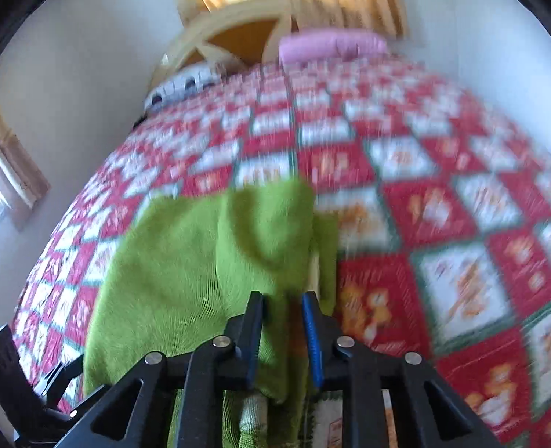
If I drew a straight line from the cream ribbed cuff at pixel (254, 420) to the sweater at pixel (190, 266), how long would it be?
A: 6.7 cm
B: 13.3 cm
C: 9.4 cm
D: 4.7 cm
Answer: B
If I drew a straight line from pixel (299, 51) to pixel (229, 357), how long would it be?
A: 80.0 cm
B: 158.9 cm
C: 112.8 cm
Answer: C
If I drew a straight line from pixel (360, 261) to pixel (174, 317), how long would it be?
A: 24.7 cm
B: 15.7 cm
C: 38.9 cm
Answer: B
If I drew a straight line from pixel (264, 77) to pixel (207, 276), how long would it be?
A: 143.6 cm
B: 92.3 cm
Answer: B
Answer this for the image: pixel (370, 225) closer to the camera than the cream ribbed cuff at pixel (254, 420)?
A: No
B: Yes
Answer: A
Pixel (299, 51): how much farther than the sweater at pixel (190, 266)?
A: 30.7 cm
B: 62.8 cm
C: 7.4 cm
D: 15.0 cm
Answer: B
Need the closer of pixel (264, 77) and pixel (229, 357) to the camera.
A: pixel (264, 77)
B: pixel (229, 357)
Answer: B
How far into the scene is pixel (174, 317), counting from the camera?
A: 4.4 cm
B: 8.2 cm
C: 15.3 cm
D: 2.4 cm
Answer: C
